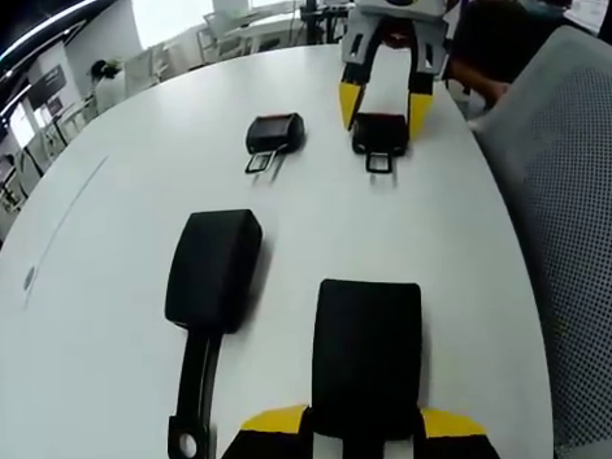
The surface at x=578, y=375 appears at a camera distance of 3.6 inches.
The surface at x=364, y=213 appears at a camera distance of 7.8 inches.
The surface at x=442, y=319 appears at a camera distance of 5.5 inches.
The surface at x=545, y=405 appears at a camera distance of 3.5 inches.
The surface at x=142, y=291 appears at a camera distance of 7.3 inches.
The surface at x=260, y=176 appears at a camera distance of 9.6 inches.
